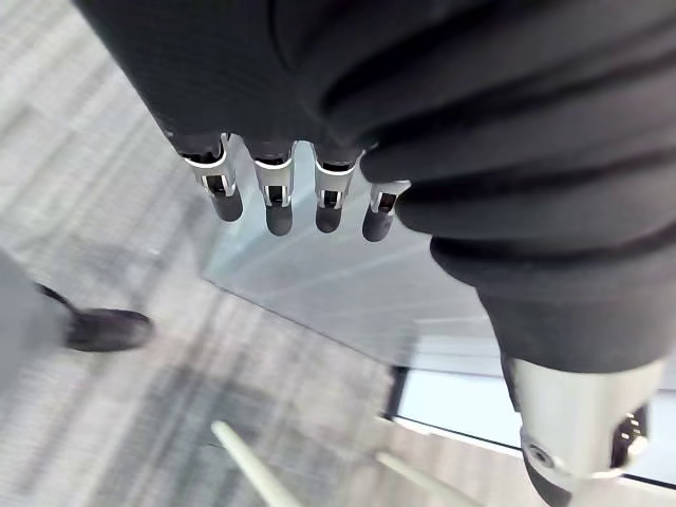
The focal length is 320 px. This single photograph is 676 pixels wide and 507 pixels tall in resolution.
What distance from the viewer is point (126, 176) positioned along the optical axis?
53.4 cm

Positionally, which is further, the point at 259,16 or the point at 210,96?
the point at 210,96

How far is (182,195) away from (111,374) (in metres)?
0.309

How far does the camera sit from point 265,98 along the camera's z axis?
0.071 m

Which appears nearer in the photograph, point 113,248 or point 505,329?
point 505,329

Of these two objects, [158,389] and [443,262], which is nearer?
[443,262]

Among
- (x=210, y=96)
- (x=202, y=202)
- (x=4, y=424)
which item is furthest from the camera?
(x=202, y=202)

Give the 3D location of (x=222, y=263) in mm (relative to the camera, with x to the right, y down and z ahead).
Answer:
(-207, 1, 533)

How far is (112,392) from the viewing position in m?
0.492

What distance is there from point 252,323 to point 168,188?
11.26 inches

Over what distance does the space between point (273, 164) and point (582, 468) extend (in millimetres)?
188

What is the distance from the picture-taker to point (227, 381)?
1.912 ft

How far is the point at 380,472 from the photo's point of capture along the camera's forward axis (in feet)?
2.431

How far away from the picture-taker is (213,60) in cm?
6.1

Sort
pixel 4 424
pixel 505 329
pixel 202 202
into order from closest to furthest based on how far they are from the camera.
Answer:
pixel 505 329 → pixel 4 424 → pixel 202 202

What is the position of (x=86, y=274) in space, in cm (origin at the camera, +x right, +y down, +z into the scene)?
(-40.0, 1.7, 49.4)

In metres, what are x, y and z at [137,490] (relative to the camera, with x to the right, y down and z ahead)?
(-0.320, 0.349, 0.492)

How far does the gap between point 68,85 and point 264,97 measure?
66.6 cm

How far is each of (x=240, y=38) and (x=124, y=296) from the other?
57.8 centimetres

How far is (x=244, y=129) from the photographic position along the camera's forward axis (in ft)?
0.278

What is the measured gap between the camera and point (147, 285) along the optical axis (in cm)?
53.4

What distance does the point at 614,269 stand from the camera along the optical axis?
63mm

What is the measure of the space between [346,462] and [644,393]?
0.717 metres
